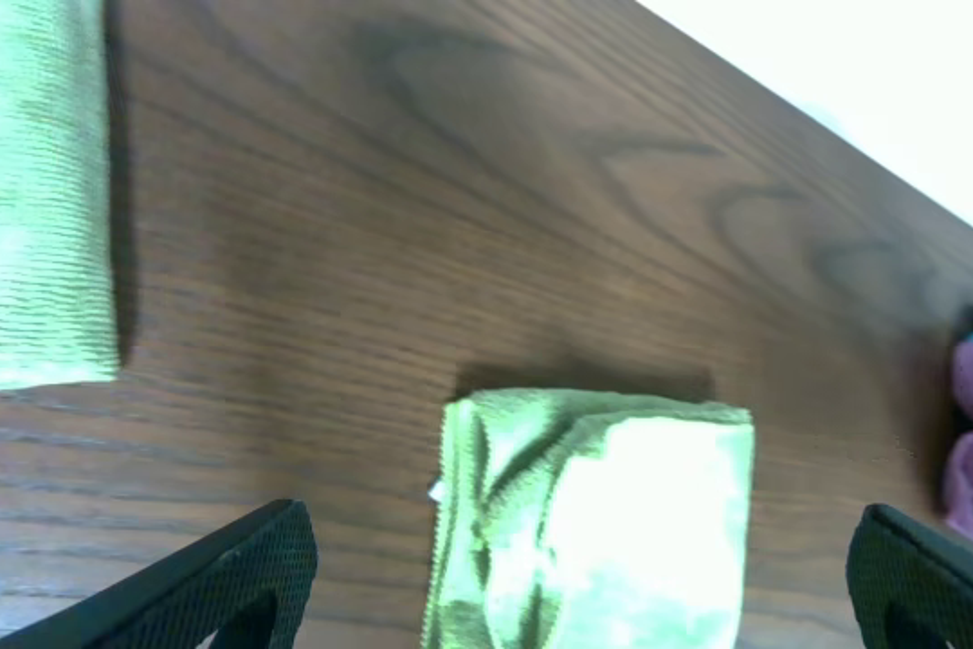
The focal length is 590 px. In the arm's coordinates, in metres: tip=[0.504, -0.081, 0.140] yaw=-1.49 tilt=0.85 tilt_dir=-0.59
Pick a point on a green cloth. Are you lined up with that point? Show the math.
Green cloth: at (593, 530)
Spot straight below the gripper: (336, 472)
Offset right in the image: about 0.091 m
Offset up in the image: about -0.023 m
Image right, in the arm's axes = (cos(yaw), sin(yaw)) = (cos(-1.49), sin(-1.49)) = (0.081, -0.997)
Image up, in the arm's axes = (-sin(yaw), cos(yaw)) = (0.997, 0.081)
Move = offset right * image right + offset up * image up = 0.091 * (0.081, -0.997) + (-0.023) * (0.997, 0.081) = (-0.016, -0.093) m
Goal = tip + move = (0.504, -0.081) + (-0.016, -0.093) = (0.488, -0.174) m
Distance to move = sqrt((-0.016)^2 + (-0.093)^2) = 0.094 m
Lined up (within 0.02 m)? 0.094 >= 0.02, so no
